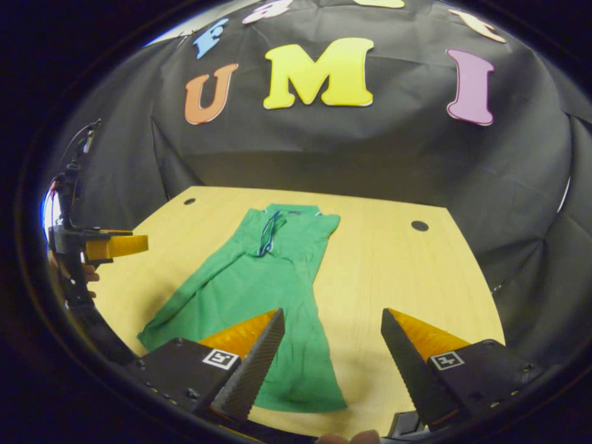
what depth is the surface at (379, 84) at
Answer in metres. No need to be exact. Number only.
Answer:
0.38
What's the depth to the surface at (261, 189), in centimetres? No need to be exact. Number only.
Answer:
78
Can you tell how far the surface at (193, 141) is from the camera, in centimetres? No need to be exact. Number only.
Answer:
71
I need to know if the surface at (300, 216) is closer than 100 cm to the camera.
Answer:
yep
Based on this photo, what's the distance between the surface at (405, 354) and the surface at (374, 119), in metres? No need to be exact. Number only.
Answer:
0.58
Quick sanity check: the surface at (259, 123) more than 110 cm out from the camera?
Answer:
nope
